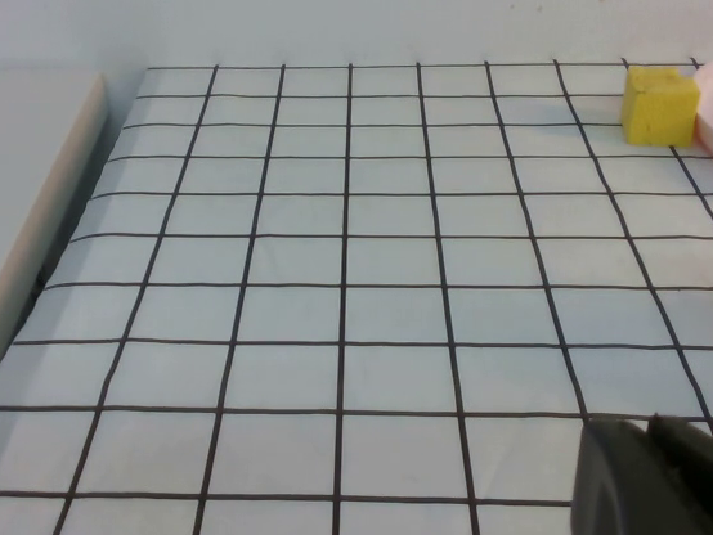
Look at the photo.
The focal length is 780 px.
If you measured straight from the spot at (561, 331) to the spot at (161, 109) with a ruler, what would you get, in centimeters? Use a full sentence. distance from the spot at (561, 331) to the spot at (161, 109) is roughly 35.7 cm
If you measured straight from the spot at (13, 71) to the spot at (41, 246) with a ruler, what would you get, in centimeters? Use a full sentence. distance from the spot at (13, 71) to the spot at (41, 246) is roughly 23.6 cm
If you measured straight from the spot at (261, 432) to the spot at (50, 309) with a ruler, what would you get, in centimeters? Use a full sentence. distance from the spot at (261, 432) to the spot at (50, 309) is roughly 14.9 cm
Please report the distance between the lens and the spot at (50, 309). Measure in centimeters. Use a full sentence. Relative to the camera, the spot at (50, 309) sits at a depth of 43.0 cm.
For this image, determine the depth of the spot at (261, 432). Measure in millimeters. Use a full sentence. The spot at (261, 432) lies at roughly 367 mm from the camera.
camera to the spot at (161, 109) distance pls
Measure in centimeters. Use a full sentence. The estimated depth of the spot at (161, 109) from the camera is 60.8 cm.
